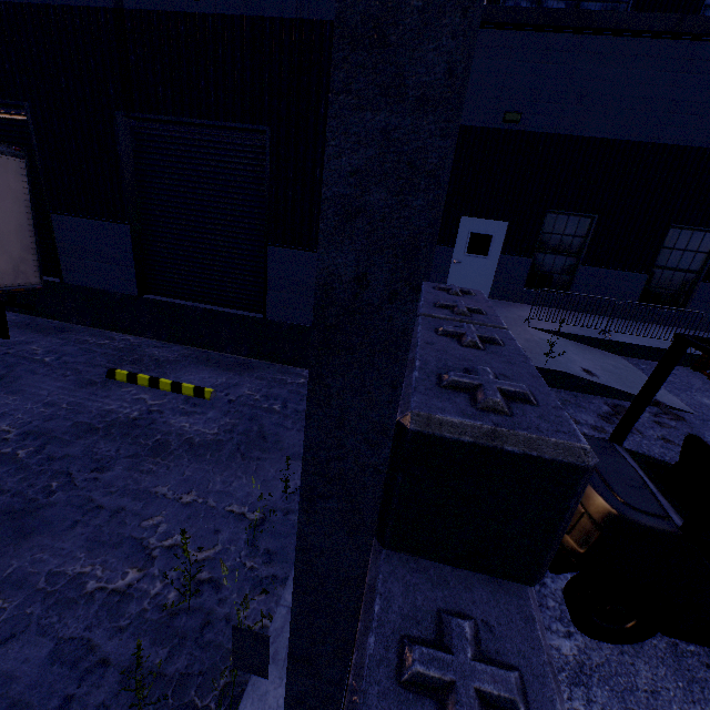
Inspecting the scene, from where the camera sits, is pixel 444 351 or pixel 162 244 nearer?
pixel 444 351

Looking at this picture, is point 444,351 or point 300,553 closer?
point 300,553

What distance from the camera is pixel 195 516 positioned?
4.06 meters

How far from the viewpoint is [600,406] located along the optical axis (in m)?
6.41

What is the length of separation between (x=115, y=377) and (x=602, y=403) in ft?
30.2

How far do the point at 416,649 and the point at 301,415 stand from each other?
5.02 m

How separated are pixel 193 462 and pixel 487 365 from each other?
4235mm

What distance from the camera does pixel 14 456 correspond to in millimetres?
4582

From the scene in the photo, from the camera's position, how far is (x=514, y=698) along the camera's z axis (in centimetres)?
154

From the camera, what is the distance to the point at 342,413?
0.98 metres

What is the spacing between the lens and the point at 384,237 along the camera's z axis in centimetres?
79

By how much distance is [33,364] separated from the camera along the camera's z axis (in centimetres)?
704

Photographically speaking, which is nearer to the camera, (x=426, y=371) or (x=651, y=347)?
(x=426, y=371)

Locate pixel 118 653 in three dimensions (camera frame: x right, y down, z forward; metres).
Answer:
(-1.83, 2.30, 2.74)

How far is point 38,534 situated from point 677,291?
1594 cm

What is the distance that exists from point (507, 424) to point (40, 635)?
3858 mm

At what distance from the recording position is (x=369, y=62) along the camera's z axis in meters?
0.68

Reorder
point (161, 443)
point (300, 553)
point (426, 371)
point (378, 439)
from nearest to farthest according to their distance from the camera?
1. point (378, 439)
2. point (300, 553)
3. point (426, 371)
4. point (161, 443)

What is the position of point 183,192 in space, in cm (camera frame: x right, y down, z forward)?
(-344, -326, 712)

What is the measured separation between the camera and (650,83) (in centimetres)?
952

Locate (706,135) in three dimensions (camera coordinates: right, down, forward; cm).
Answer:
(957, -597, 968)

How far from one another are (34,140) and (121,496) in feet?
24.8

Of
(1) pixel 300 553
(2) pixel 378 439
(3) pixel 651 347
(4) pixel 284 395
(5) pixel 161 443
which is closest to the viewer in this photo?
(2) pixel 378 439
